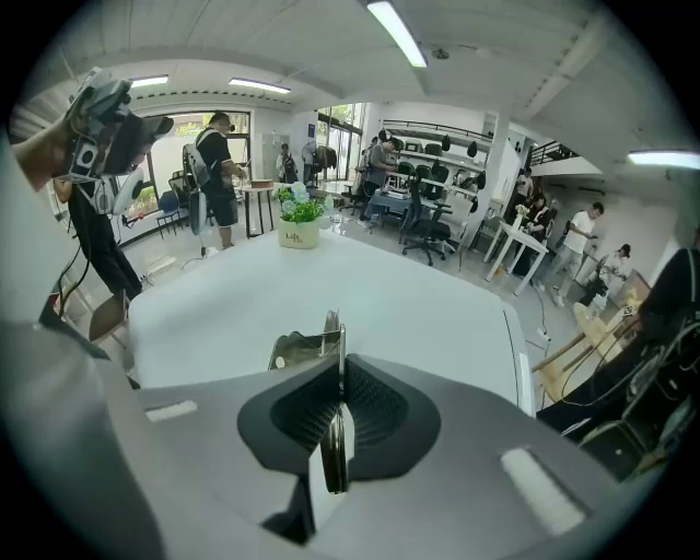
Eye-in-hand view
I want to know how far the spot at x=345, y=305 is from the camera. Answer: roughly 12 inches
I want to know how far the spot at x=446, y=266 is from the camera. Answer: roughly 83 inches
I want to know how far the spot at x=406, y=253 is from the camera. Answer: roughly 87 inches
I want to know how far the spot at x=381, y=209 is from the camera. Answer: roughly 104 inches
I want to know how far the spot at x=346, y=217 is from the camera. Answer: roughly 133 inches
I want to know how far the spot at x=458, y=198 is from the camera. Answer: roughly 86 inches
